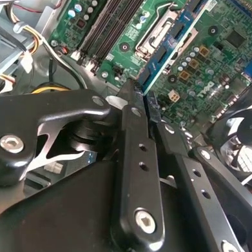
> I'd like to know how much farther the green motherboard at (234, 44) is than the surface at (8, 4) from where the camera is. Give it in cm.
Approximately 6.1 cm
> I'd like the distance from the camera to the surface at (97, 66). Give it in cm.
Approximately 31.2 cm
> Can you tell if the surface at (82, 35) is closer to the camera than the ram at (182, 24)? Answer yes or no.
No
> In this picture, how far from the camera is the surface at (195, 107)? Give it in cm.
Approximately 35.4 cm
